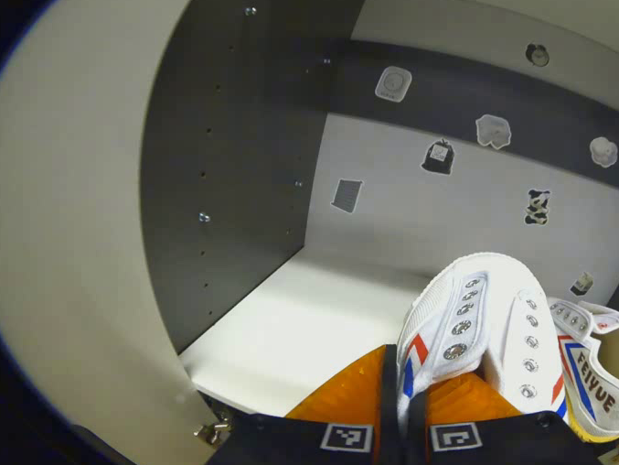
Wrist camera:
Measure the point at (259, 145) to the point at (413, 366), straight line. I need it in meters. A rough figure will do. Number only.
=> 0.20
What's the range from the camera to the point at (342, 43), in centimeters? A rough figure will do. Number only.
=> 24
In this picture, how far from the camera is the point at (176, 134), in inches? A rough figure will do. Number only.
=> 6
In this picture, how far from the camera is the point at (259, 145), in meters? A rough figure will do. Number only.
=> 0.22
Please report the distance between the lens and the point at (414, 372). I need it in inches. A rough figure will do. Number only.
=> 4
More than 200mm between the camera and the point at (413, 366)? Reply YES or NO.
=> NO
